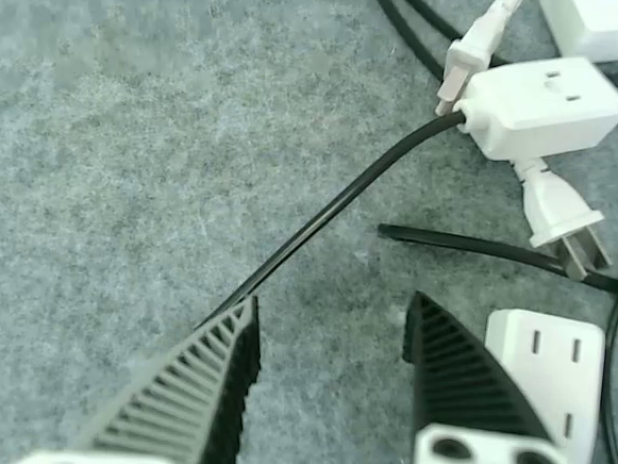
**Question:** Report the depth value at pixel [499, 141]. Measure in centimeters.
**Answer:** The depth is 15.8 centimeters.

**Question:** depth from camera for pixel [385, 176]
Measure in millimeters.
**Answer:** Approximately 180 millimeters.

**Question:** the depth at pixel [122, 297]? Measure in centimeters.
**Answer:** Depth: 16.8 centimeters.

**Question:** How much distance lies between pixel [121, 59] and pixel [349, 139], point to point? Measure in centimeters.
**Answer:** 9.5 centimeters or so.

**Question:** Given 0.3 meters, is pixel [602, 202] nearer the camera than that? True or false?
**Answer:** true

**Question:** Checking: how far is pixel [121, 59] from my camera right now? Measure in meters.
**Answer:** Maybe 0.189 meters.

